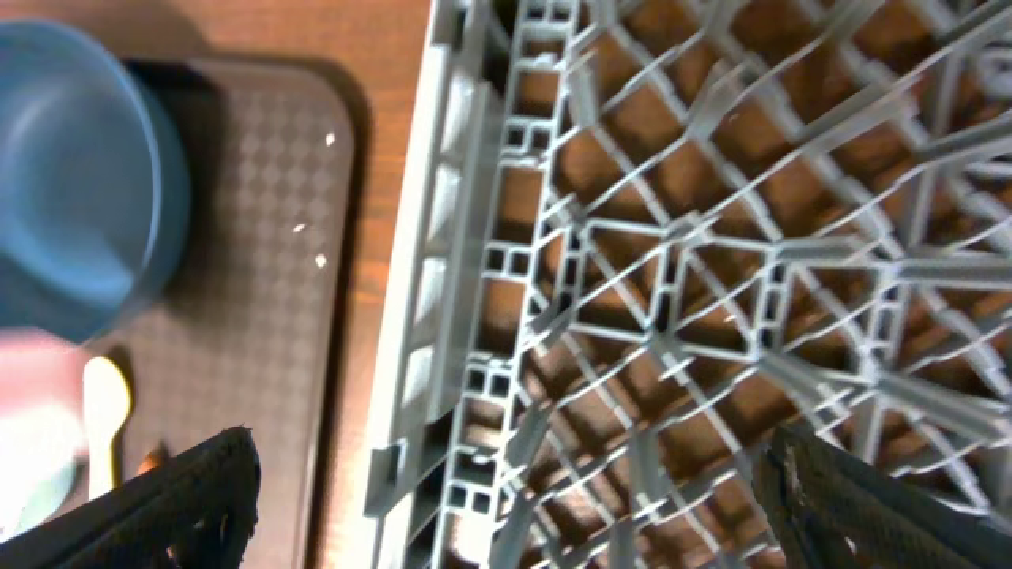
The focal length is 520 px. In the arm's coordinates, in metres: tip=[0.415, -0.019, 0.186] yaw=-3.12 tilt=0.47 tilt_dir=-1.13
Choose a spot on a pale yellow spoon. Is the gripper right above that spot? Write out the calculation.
Pale yellow spoon: pixel (106, 389)
Going straight down, the gripper lands at: (572, 347)
Error right in the picture ~ -0.313 m
Error up in the picture ~ -0.040 m
Picture right, in the arm's axes = (cos(yaw), sin(yaw)) = (cos(-3.12), sin(-3.12)) = (-1.000, -0.022)
Picture up, in the arm's axes = (-sin(yaw), cos(yaw)) = (0.022, -1.000)
Move = error right * picture right + error up * picture up = -0.313 * (-1.000, -0.022) + (-0.040) * (0.022, -1.000) = (0.312, 0.047) m
Goal = tip + move = (0.415, -0.019) + (0.312, 0.047) = (0.727, 0.028) m
Distance to move = sqrt(0.312**2 + 0.047**2) = 0.316 m
Lined up (within 0.02 m)? 0.316 >= 0.02, so no
